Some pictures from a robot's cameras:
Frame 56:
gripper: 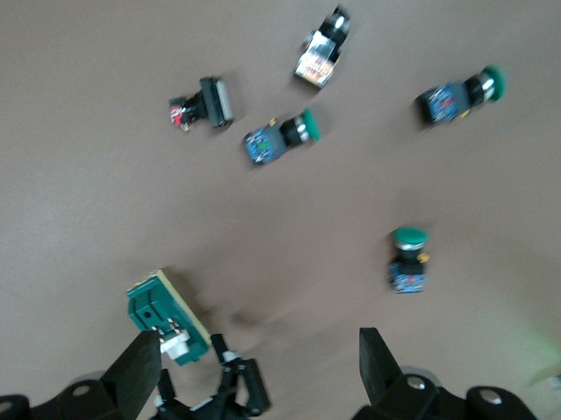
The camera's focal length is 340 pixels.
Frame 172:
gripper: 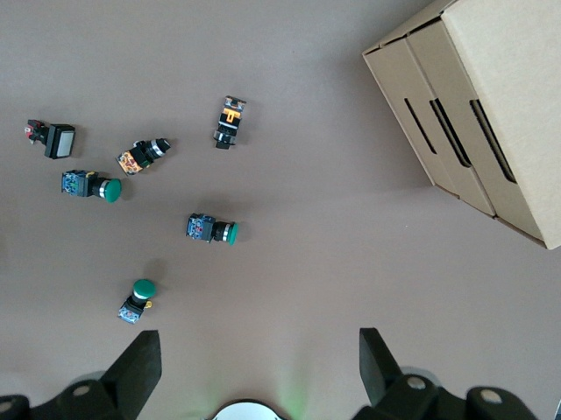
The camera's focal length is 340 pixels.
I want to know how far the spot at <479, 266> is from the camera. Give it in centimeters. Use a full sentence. From the viewpoint of this photo, the spot at <479, 266> is 61.2 centimetres away.
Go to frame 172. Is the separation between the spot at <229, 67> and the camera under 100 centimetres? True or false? true
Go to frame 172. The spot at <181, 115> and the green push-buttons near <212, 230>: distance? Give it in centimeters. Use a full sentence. The real-world distance between the spot at <181, 115> and the green push-buttons near <212, 230> is approximately 18.4 centimetres.
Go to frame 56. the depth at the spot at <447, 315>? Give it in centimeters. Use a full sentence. Relative to the camera, the spot at <447, 315> sits at a depth of 45.9 centimetres.
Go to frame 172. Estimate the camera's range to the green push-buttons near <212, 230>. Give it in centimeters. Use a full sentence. The green push-buttons near <212, 230> has a depth from the camera of 54.8 centimetres.
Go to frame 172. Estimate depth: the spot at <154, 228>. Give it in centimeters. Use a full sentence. The photo places the spot at <154, 228> at a depth of 57.1 centimetres.
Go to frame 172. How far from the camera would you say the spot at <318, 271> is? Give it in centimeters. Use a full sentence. The range from the camera to the spot at <318, 271> is 60.6 centimetres.
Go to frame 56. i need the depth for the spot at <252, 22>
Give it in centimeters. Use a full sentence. The camera sees the spot at <252, 22> at a depth of 35.4 centimetres.
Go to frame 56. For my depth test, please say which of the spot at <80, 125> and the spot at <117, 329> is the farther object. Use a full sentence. Comparing the spot at <80, 125> with the spot at <117, 329>, the object at greater depth is the spot at <117, 329>.
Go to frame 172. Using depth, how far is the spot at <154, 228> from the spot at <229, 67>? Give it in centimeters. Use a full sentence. Measured in 3D, the distance from the spot at <154, 228> to the spot at <229, 67> is 28.7 centimetres.
